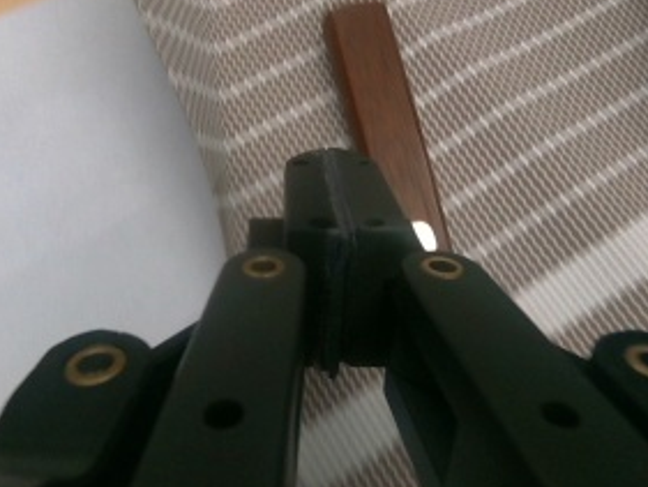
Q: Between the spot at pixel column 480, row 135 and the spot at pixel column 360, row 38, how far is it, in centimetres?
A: 3.7
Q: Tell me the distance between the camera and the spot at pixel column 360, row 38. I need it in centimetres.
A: 12.0
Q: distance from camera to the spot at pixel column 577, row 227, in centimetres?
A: 11.7
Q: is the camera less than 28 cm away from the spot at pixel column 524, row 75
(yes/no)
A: yes
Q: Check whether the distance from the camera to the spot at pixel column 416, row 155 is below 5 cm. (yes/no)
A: no
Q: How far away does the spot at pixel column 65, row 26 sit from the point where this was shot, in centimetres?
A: 12.1
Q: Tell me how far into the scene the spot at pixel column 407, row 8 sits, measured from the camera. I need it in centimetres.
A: 12.8
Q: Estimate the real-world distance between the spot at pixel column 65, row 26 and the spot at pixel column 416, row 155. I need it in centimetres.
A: 9.2
